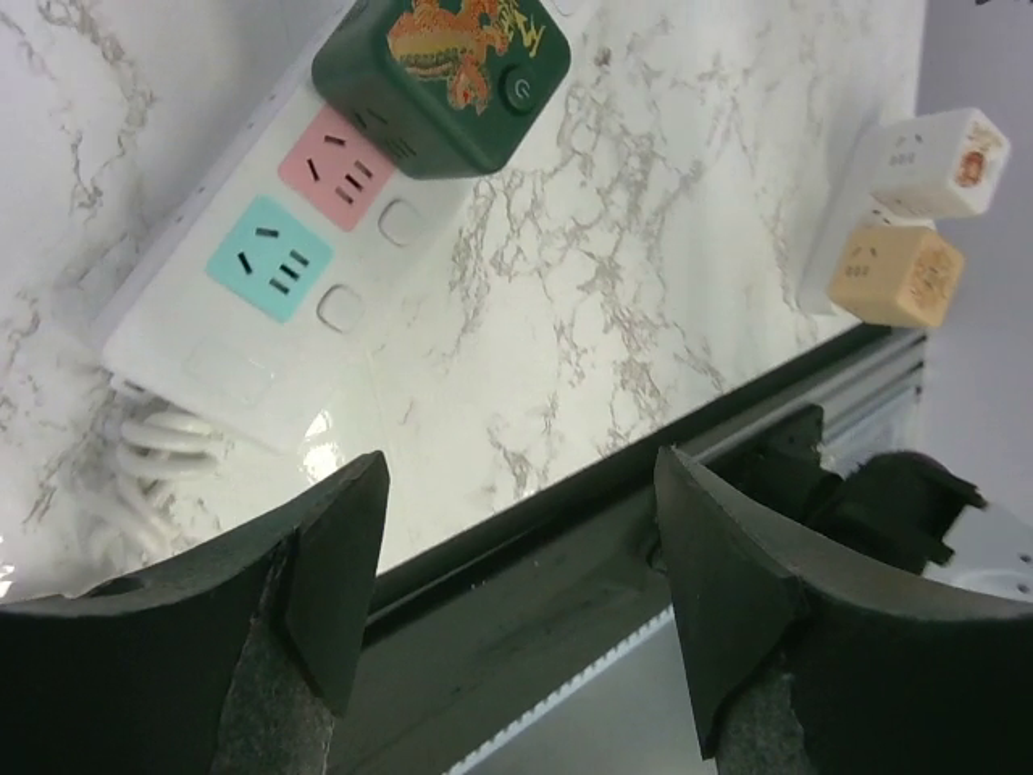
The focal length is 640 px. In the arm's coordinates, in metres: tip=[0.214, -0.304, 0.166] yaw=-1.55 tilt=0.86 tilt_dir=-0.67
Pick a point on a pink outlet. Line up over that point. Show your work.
Pink outlet: pixel (336, 170)
Going straight down, the gripper lands at: (330, 374)
Offset right in the picture: about 0.008 m
Offset up in the picture: about 0.076 m
Picture right, in the arm's axes = (cos(yaw), sin(yaw)) = (cos(-1.55), sin(-1.55)) = (0.021, -1.000)
Picture up, in the arm's axes = (-sin(yaw), cos(yaw)) = (1.000, 0.021)
Move = offset right * picture right + offset up * picture up = 0.008 * (0.021, -1.000) + 0.076 * (1.000, 0.021) = (0.076, -0.006) m
Target = tip + move = (0.214, -0.304) + (0.076, -0.006) = (0.290, -0.310) m
Length of the move = sqrt(0.076^2 + (-0.006)^2) = 0.076 m
Lined up already (within 0.02 m)? 0.076 >= 0.02, so no
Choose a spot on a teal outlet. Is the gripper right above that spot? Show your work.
Teal outlet: pixel (267, 267)
Going straight down, the gripper lands at: (330, 374)
Offset right in the picture: about -0.020 m
Offset up in the picture: about 0.042 m
Picture right, in the arm's axes = (cos(yaw), sin(yaw)) = (cos(-1.55), sin(-1.55)) = (0.021, -1.000)
Picture up, in the arm's axes = (-sin(yaw), cos(yaw)) = (1.000, 0.021)
Move = offset right * picture right + offset up * picture up = -0.020 * (0.021, -1.000) + 0.042 * (1.000, 0.021) = (0.042, 0.021) m
Target = tip + move = (0.214, -0.304) + (0.042, 0.021) = (0.256, -0.283) m
Length of the move = sqrt(0.042^2 + 0.021^2) = 0.047 m
Lined up (within 0.02 m)? 0.047 >= 0.02, so no
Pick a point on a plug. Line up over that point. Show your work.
Plug: pixel (444, 73)
Going straight down, the gripper lands at: (330, 374)
Offset right in the picture: about 0.020 m
Offset up in the picture: about 0.100 m
Picture right, in the arm's axes = (cos(yaw), sin(yaw)) = (cos(-1.55), sin(-1.55)) = (0.021, -1.000)
Picture up, in the arm's axes = (-sin(yaw), cos(yaw)) = (1.000, 0.021)
Move = offset right * picture right + offset up * picture up = 0.020 * (0.021, -1.000) + 0.100 * (1.000, 0.021) = (0.100, -0.018) m
Target = tip + move = (0.214, -0.304) + (0.100, -0.018) = (0.314, -0.322) m
Length of the move = sqrt(0.100^2 + (-0.018)^2) = 0.102 m
Lined up already (within 0.02 m)? 0.102 >= 0.02, so no
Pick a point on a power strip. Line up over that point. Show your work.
Power strip: pixel (242, 307)
Going straight down, the gripper lands at: (330, 374)
Offset right in the picture: about -0.029 m
Offset up in the picture: about 0.029 m
Picture right, in the arm's axes = (cos(yaw), sin(yaw)) = (cos(-1.55), sin(-1.55)) = (0.021, -1.000)
Picture up, in the arm's axes = (-sin(yaw), cos(yaw)) = (1.000, 0.021)
Move = offset right * picture right + offset up * picture up = -0.029 * (0.021, -1.000) + 0.029 * (1.000, 0.021) = (0.028, 0.030) m
Target = tip + move = (0.214, -0.304) + (0.028, 0.030) = (0.242, -0.274) m
Length of the move = sqrt(0.028^2 + 0.030^2) = 0.041 m
Lined up already (within 0.02 m)? 0.041 >= 0.02, so no
